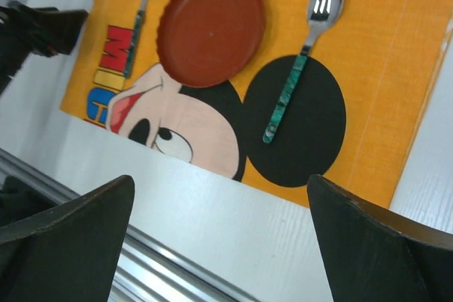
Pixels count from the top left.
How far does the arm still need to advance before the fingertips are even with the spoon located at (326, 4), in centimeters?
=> I'd say 26.3 centimeters.
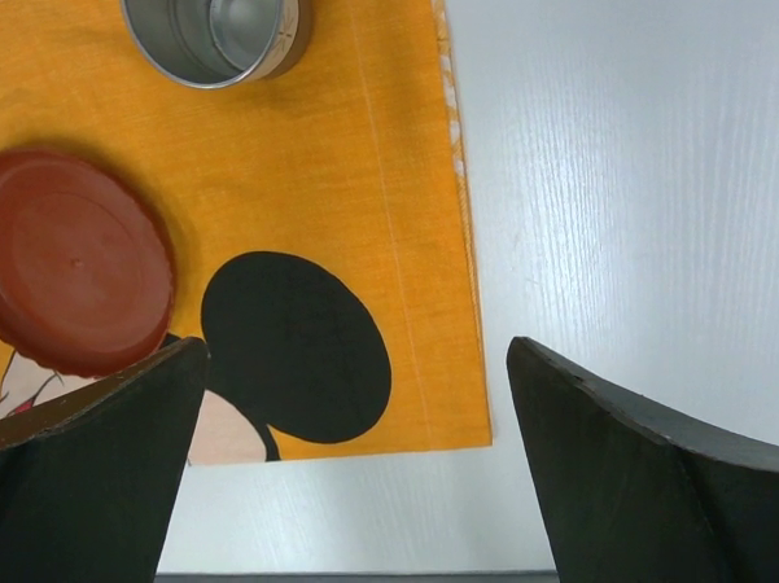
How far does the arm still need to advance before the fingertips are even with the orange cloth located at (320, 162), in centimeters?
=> I'd say 18.4 centimeters.
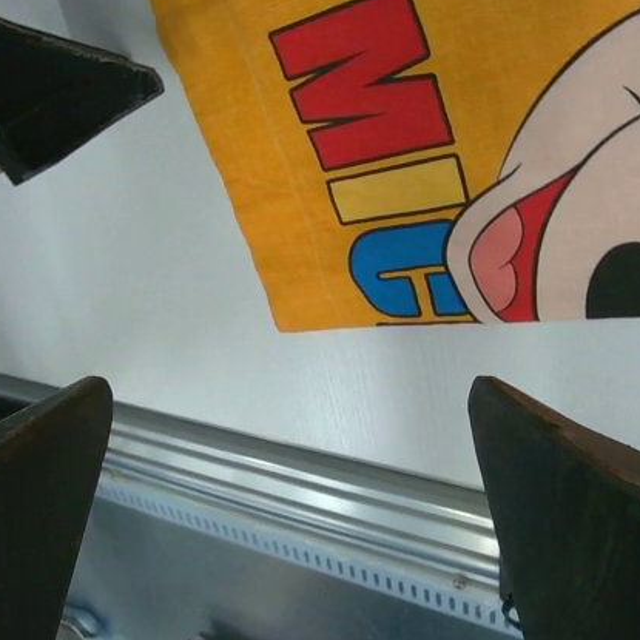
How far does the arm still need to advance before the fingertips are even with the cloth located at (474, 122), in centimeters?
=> I'd say 16.0 centimeters.
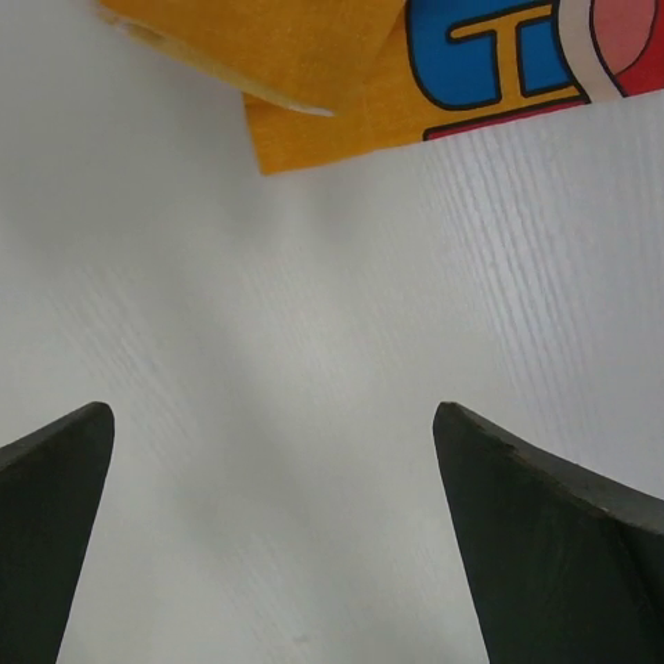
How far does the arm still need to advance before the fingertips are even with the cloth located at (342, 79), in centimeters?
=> I'd say 9.8 centimeters.
